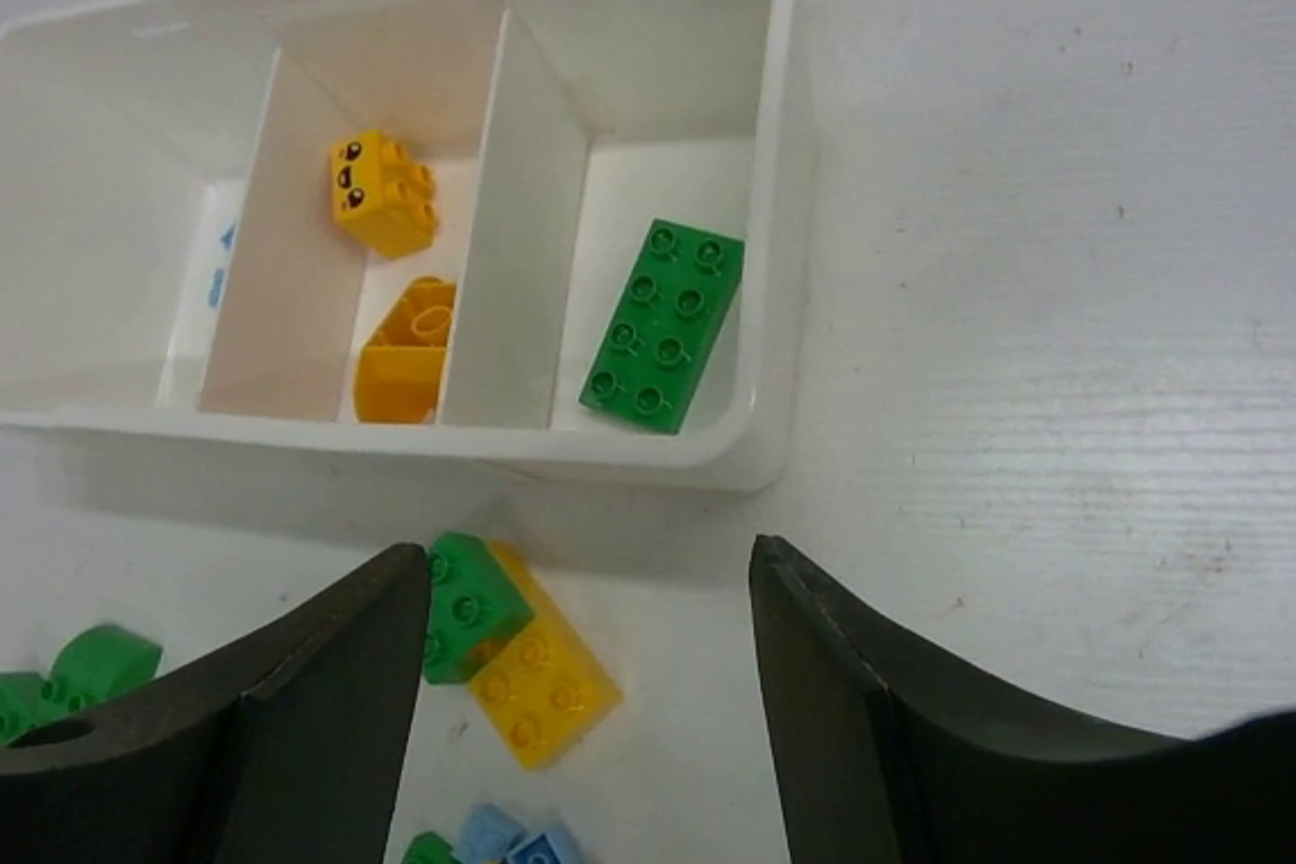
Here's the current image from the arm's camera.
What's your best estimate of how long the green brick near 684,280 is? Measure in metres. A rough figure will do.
0.06
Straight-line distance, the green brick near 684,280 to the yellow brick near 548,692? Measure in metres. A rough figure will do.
0.13
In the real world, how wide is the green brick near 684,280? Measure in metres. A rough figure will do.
0.03
